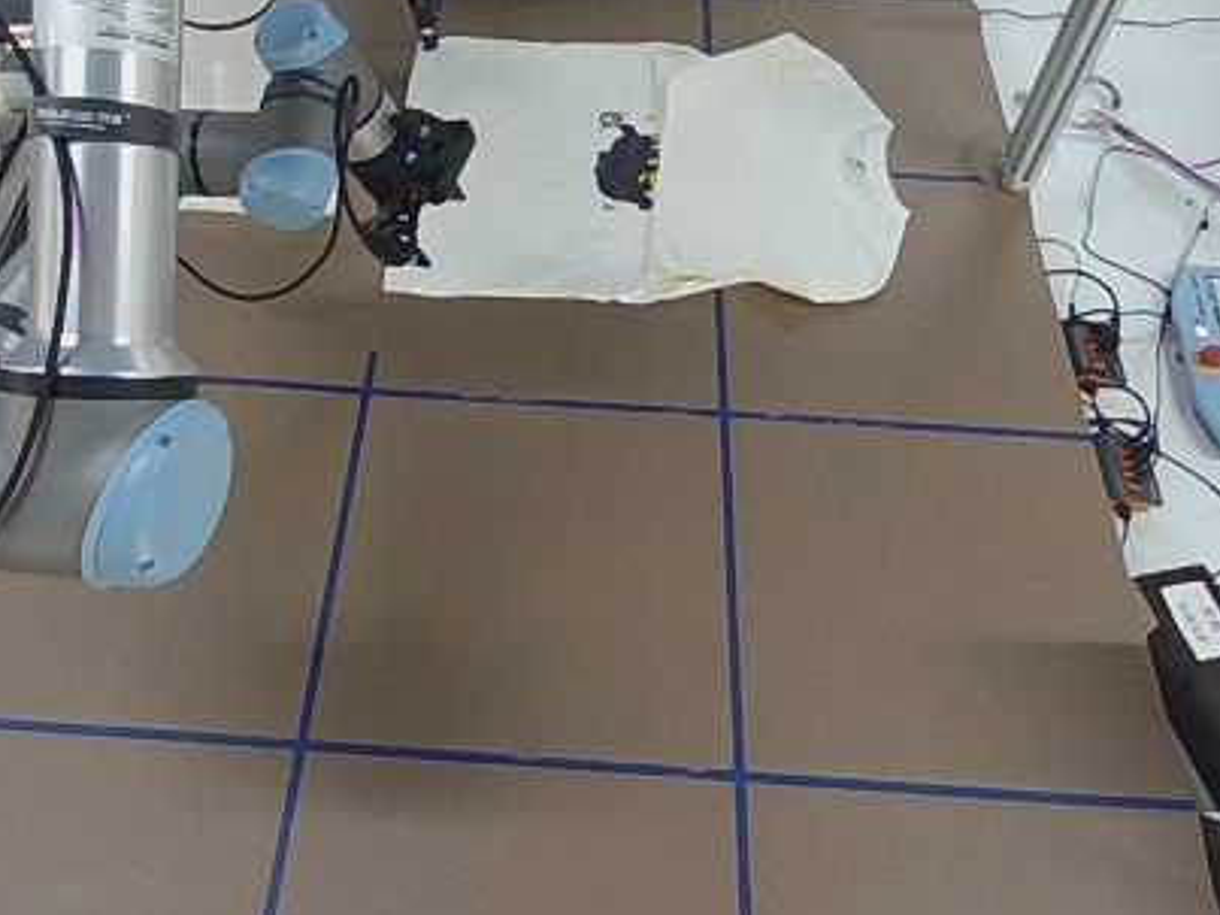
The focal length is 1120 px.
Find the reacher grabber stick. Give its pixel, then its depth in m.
(1097, 116), 1.664 m
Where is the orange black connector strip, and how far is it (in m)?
(1124, 443), 1.287 m
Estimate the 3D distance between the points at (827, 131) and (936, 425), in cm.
48.2
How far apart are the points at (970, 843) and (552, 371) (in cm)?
62.9
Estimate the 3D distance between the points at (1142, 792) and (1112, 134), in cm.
104.1
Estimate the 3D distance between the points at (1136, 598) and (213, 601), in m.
0.929
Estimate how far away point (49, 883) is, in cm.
95.3
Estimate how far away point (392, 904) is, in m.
0.944
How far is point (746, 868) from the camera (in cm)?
95.9
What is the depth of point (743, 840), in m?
0.975
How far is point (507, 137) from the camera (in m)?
1.499
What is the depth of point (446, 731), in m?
1.030
